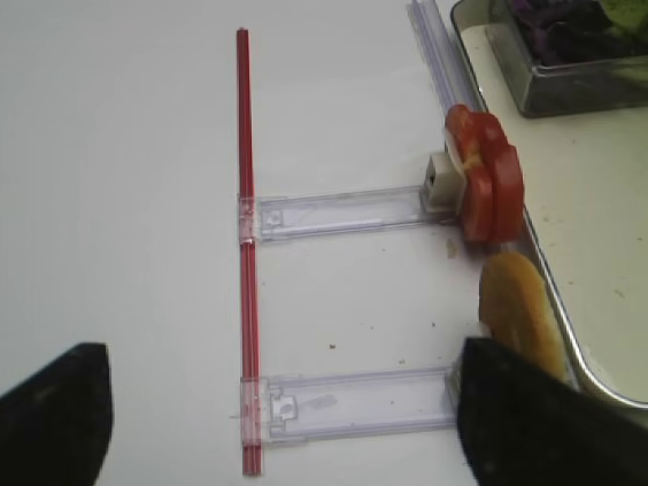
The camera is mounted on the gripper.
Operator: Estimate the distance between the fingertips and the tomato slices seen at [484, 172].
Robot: 24.0 cm
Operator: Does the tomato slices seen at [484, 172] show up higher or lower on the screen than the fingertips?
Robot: higher
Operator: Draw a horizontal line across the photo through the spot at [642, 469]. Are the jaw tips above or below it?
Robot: above
